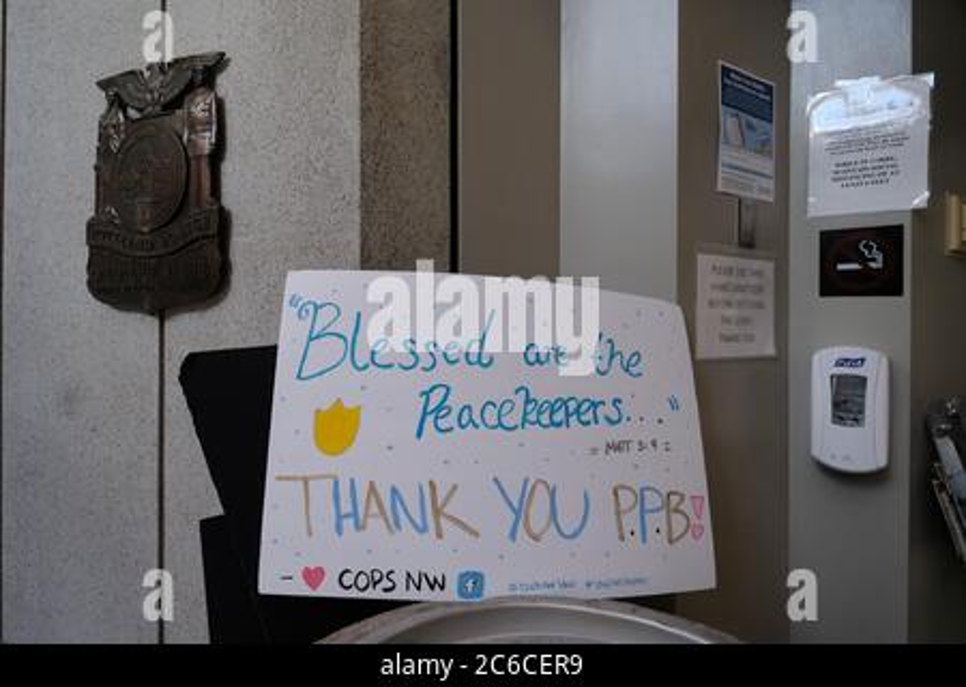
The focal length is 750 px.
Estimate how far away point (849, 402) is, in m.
1.829
